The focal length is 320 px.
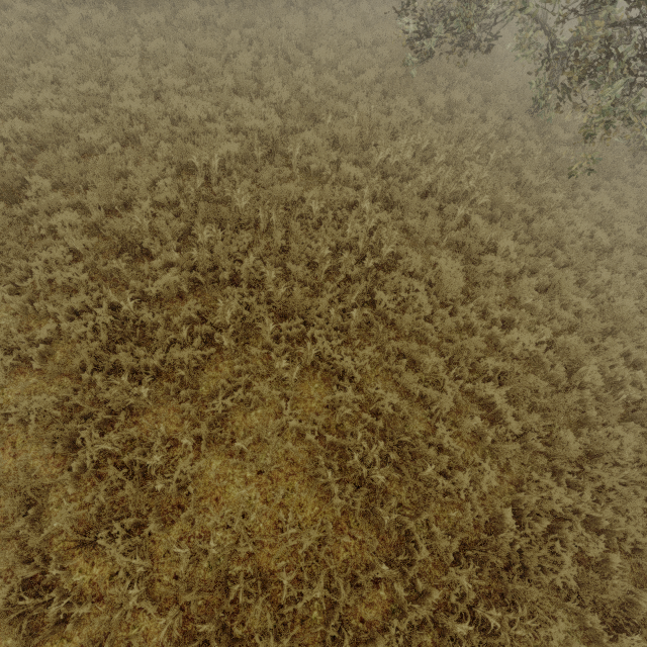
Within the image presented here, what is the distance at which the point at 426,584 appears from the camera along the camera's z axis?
173 inches

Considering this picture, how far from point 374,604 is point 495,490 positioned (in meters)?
2.55

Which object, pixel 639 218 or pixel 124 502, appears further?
pixel 639 218

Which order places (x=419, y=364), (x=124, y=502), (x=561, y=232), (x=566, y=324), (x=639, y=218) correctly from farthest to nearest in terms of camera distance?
1. (x=639, y=218)
2. (x=561, y=232)
3. (x=566, y=324)
4. (x=419, y=364)
5. (x=124, y=502)

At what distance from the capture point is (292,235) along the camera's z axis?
6.92 m

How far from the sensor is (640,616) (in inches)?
171

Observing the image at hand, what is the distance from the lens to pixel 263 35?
1088 cm

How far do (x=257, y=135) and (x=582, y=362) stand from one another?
9.32m

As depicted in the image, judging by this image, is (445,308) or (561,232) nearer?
(445,308)

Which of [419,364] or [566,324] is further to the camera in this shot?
[566,324]

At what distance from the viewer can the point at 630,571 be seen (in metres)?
4.95

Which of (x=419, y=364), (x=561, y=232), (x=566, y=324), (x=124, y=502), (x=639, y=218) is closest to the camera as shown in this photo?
(x=124, y=502)

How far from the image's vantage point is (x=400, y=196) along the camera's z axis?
8.06 metres

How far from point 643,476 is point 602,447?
664 millimetres

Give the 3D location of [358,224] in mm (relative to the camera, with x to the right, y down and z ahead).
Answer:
(766, -2166, 7109)

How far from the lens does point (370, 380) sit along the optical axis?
595cm

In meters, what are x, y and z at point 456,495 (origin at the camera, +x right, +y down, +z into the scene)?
(1.98, 2.57, 4.82)

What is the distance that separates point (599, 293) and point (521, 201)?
2913 mm

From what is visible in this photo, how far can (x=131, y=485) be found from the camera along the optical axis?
4258mm

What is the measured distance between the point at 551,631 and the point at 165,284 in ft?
24.9

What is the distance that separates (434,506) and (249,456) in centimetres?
278

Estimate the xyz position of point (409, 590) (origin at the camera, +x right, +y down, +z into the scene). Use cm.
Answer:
(119, 369, 447)

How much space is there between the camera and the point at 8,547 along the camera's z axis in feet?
13.5
